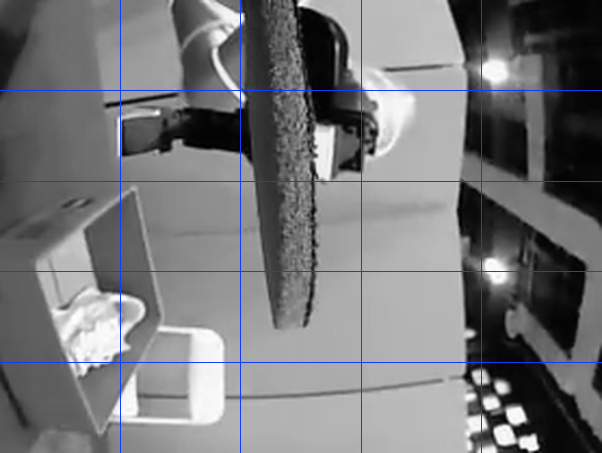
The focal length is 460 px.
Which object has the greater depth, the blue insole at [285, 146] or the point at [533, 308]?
the point at [533, 308]
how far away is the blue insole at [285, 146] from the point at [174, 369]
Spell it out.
two hundred twenty-four centimetres
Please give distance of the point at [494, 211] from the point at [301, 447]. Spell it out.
four hundred seventy-two centimetres
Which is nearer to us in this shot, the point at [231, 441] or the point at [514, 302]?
the point at [231, 441]
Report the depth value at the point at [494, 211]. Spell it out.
five hundred seventy-seven centimetres
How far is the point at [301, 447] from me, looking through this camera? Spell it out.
two hundred one centimetres
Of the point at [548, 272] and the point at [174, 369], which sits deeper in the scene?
the point at [548, 272]
